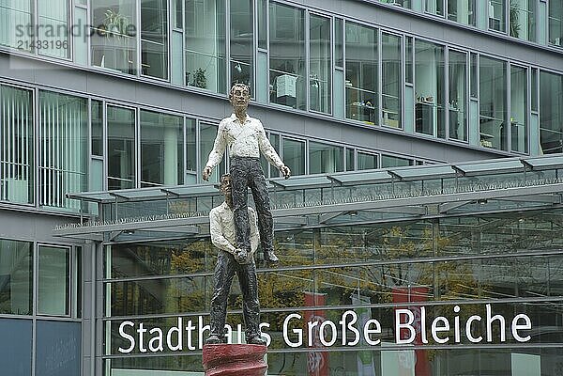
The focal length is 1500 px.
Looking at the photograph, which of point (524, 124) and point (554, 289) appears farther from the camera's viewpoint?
point (524, 124)

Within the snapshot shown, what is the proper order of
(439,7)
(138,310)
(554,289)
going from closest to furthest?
1. (554,289)
2. (138,310)
3. (439,7)

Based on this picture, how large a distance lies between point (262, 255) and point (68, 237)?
15.5 m

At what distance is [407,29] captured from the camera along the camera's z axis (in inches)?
1622

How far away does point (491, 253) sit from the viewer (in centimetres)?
2975

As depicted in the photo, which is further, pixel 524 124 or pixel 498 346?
pixel 524 124

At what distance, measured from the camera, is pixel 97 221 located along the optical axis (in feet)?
113

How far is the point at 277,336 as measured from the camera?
32250 mm

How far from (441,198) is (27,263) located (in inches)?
387

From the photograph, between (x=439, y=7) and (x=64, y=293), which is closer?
(x=64, y=293)

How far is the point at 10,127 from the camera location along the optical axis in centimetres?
3366

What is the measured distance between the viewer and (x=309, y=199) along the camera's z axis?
32.3 m

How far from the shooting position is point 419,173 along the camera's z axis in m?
30.9

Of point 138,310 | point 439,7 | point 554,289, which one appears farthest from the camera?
point 439,7

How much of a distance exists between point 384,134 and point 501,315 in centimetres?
1178

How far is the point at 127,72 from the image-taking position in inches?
1400

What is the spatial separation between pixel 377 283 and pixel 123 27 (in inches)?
364

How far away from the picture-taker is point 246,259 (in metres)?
19.3

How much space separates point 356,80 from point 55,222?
9903 mm

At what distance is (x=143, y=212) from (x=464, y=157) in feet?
38.5

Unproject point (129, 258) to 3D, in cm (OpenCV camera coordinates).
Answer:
(-346, 162, 3428)

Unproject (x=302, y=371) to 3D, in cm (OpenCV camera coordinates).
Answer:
(45, 389, 3177)

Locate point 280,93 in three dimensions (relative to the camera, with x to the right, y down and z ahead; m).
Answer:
(-0.04, -2.41, 38.31)
